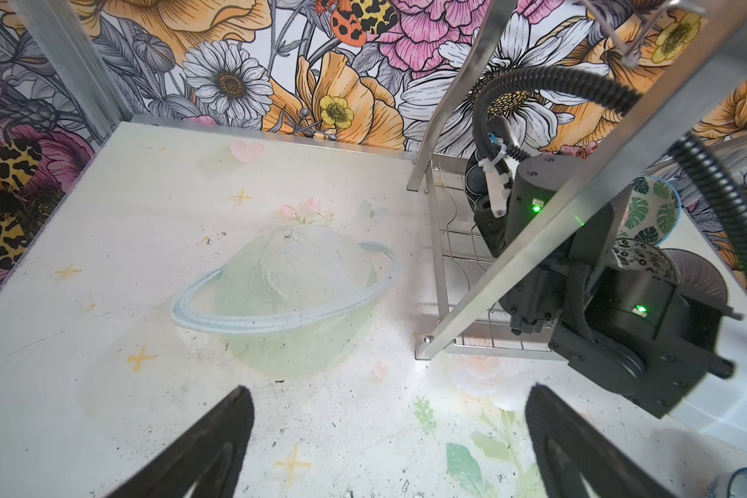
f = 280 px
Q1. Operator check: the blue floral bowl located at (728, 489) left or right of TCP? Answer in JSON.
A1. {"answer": "right"}

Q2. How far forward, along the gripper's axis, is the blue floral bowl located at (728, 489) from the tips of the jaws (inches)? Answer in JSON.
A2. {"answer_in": 3.4}

